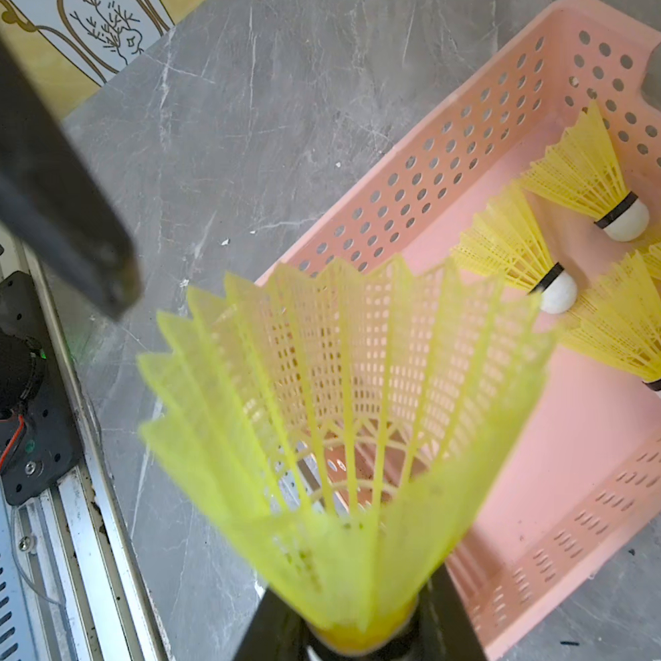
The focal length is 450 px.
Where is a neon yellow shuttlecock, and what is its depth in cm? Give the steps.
Pixel: (576, 176)
Edges: (557, 142), (646, 225)
Apparent size = √((646 - 557)² + (225 - 142)²) = 122 px
Actual size ≈ 7.6 cm
Depth = focal length · actual size / apparent size = 450 · 7.6 / 122 = 28.0 cm
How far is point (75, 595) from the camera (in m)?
0.338
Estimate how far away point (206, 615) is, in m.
0.309
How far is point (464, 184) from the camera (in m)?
0.330
